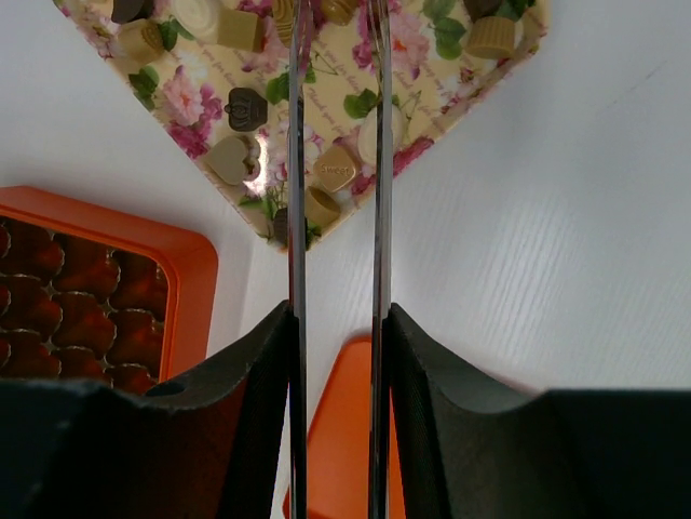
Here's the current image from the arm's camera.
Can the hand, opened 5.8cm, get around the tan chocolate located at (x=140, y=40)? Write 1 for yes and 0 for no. 1
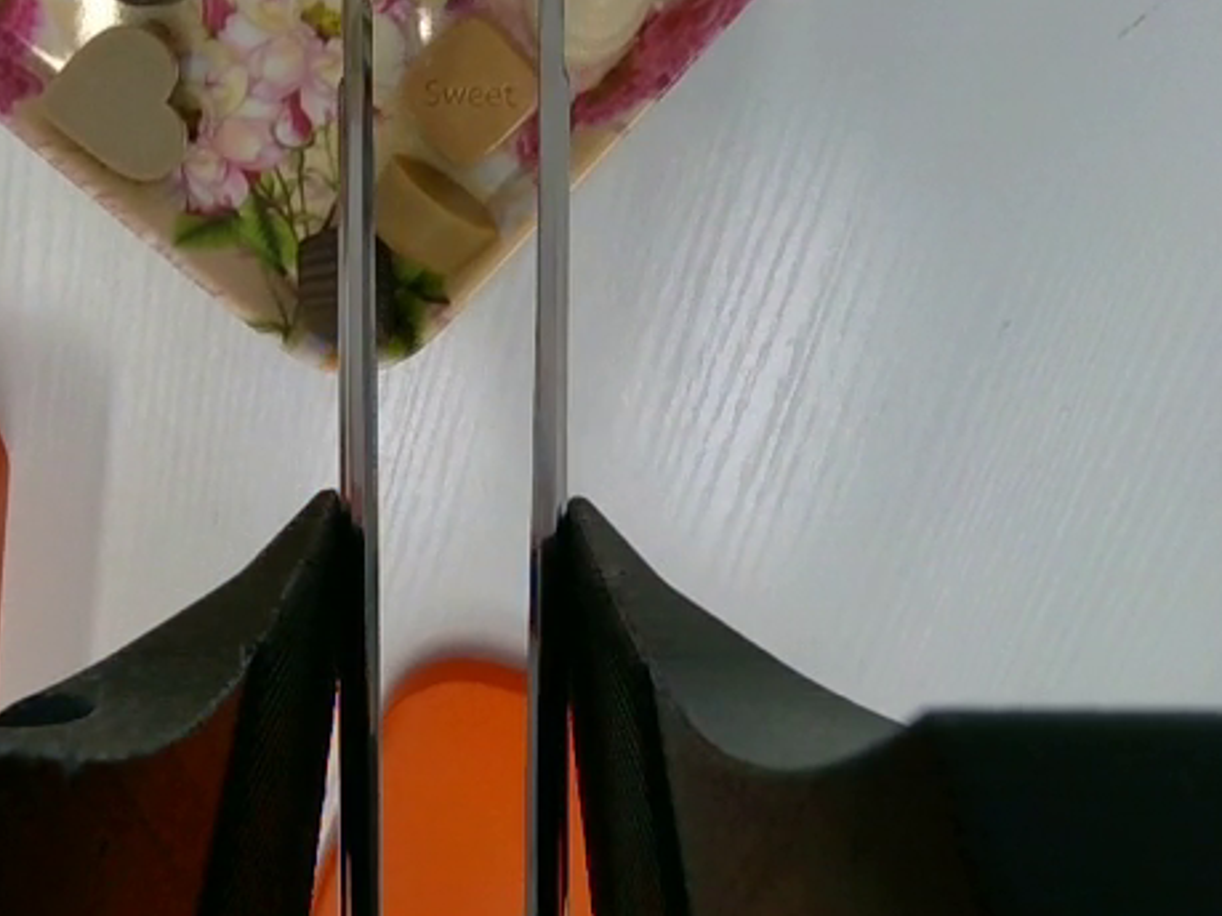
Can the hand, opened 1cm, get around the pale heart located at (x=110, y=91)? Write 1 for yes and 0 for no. 0
